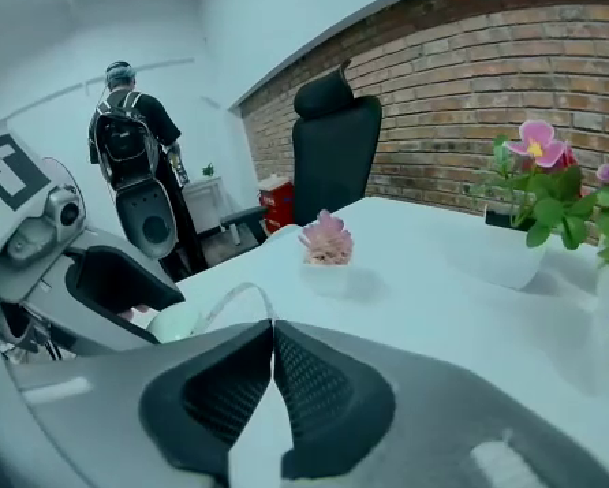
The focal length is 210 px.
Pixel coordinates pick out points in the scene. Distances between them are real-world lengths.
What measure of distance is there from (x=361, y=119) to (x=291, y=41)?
0.85 m

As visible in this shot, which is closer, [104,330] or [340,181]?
[104,330]

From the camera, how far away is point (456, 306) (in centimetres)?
17.9

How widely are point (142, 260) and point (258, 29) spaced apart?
1.70 metres

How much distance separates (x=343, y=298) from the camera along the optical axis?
0.22m

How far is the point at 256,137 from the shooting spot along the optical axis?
1.93 meters

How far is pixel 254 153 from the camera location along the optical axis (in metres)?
2.12

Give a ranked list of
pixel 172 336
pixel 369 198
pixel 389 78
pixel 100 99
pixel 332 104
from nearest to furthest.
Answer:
pixel 172 336 → pixel 369 198 → pixel 332 104 → pixel 389 78 → pixel 100 99

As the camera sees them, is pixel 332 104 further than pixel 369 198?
Yes

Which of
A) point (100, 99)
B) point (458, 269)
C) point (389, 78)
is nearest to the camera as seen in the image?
point (458, 269)

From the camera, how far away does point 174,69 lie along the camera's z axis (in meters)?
1.45

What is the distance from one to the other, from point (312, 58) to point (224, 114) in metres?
1.35

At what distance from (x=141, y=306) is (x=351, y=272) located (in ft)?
0.77

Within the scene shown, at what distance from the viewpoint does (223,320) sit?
21.6cm

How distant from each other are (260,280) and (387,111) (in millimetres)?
1018

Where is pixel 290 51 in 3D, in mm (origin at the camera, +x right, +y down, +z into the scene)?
(-44, -1124, 919)

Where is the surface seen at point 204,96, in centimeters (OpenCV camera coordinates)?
(-105.4, -160.5, 174.2)

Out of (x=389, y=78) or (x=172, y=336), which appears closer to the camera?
(x=172, y=336)

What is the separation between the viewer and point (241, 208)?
2.41 meters

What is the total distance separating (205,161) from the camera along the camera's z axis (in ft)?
6.58

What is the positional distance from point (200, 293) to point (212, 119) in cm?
233.0

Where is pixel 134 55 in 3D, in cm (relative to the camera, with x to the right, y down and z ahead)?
(-167.7, -191.9, 115.3)

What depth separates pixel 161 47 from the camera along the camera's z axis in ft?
4.18
